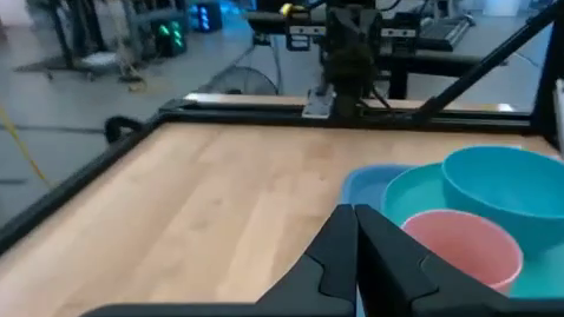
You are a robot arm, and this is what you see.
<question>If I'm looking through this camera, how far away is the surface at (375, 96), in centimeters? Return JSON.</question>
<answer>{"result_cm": 73}</answer>
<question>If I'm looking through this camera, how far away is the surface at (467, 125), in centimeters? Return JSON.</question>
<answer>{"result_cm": 73}</answer>
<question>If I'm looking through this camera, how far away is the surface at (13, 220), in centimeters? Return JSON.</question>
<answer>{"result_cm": 50}</answer>
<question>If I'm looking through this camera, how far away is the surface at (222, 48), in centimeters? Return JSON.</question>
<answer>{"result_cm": 533}</answer>
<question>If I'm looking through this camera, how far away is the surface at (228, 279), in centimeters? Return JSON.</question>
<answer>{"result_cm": 42}</answer>
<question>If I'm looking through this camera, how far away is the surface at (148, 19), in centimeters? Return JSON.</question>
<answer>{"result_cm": 486}</answer>
